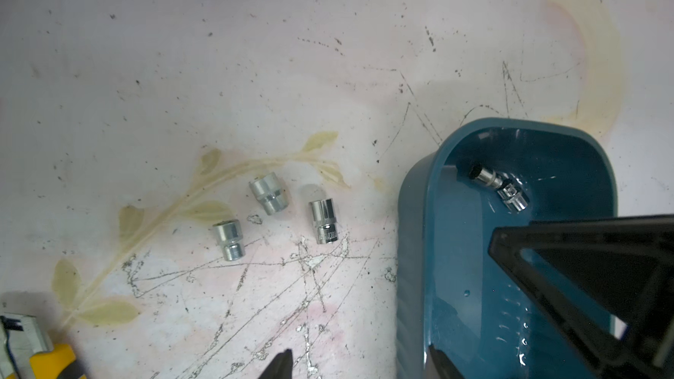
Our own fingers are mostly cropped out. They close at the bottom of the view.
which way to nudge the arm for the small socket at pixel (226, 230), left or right left
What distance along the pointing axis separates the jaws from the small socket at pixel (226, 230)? about 0.078 m
